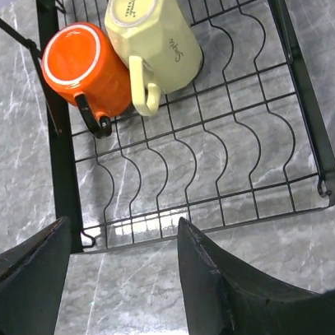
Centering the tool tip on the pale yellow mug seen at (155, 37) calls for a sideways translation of 2.3 centimetres to the right.
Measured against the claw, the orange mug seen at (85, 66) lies left.
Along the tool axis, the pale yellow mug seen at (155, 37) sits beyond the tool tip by 22.0 centimetres.
